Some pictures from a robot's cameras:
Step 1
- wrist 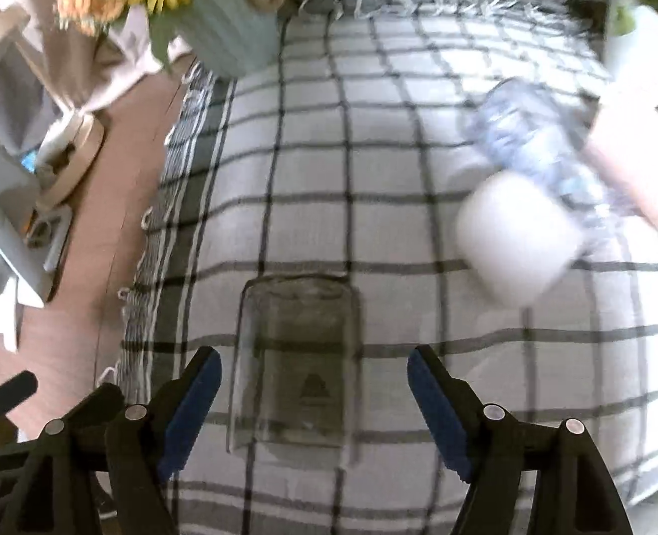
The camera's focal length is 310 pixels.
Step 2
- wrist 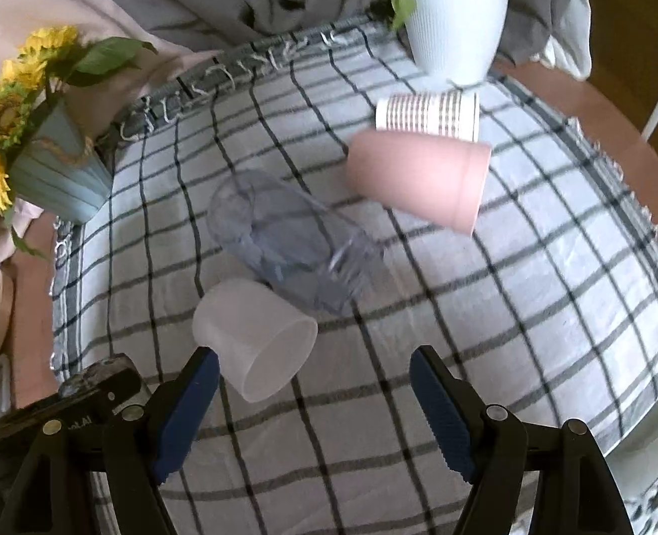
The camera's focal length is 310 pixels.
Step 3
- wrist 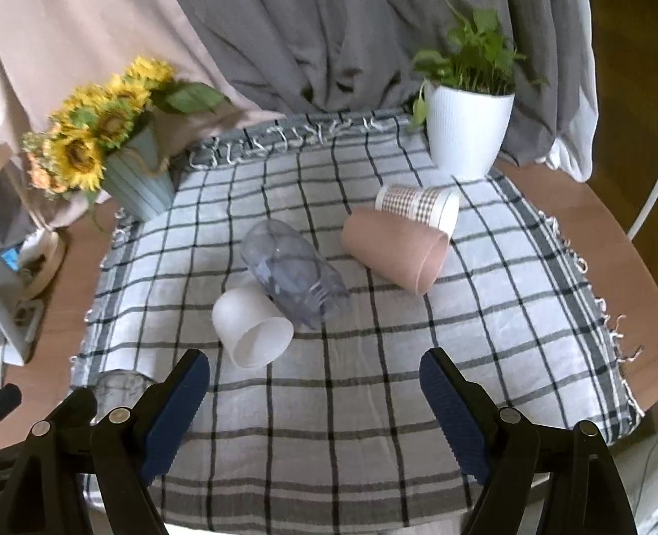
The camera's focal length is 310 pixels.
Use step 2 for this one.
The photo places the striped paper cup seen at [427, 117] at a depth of 231mm.
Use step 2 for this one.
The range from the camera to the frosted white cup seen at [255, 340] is 164mm.
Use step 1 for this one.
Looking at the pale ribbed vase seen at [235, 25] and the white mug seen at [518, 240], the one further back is the pale ribbed vase.
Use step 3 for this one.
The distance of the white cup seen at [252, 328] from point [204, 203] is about 314mm.
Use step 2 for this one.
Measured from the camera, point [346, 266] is 187mm away.
